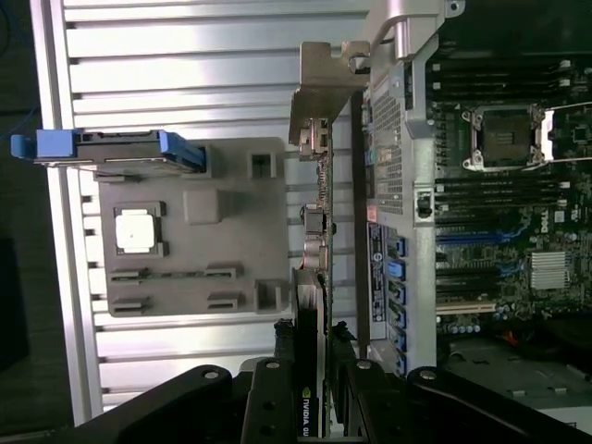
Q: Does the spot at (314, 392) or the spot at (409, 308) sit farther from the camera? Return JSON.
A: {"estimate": "spot at (409, 308)"}
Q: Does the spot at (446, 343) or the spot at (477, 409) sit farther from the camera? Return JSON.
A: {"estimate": "spot at (446, 343)"}
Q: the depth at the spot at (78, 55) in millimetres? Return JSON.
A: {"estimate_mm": 421}
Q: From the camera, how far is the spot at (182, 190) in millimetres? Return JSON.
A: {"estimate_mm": 427}
